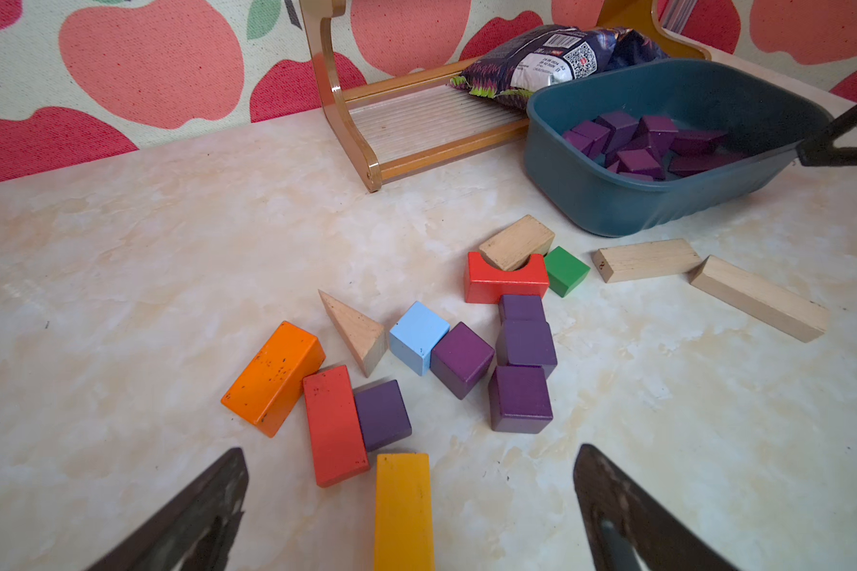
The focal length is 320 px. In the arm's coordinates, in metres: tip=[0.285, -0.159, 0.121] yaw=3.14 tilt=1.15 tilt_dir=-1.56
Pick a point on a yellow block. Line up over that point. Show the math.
Yellow block: pixel (403, 510)
Where the gripper would land: (412, 502)
Offset right in the image ≈ -0.004 m
Offset up in the image ≈ -0.003 m
Image right, in the arm's axes = (cos(yaw), sin(yaw)) = (cos(3.14), sin(3.14)) = (-1.000, 0.002)
Image up, in the arm's axes = (-sin(yaw), cos(yaw)) = (-0.002, -1.000)
Move = offset right × image right + offset up × image up = -0.004 × (-1.000, 0.002) + (-0.003) × (-0.002, -1.000) = (0.004, 0.003) m
Target = tip + move = (0.285, -0.159) + (0.004, 0.003) = (0.289, -0.156) m
Distance to move = √(0.004² + 0.003²) = 0.005 m
Already lined up (within 0.02 m)? 0.005 < 0.02, so yes
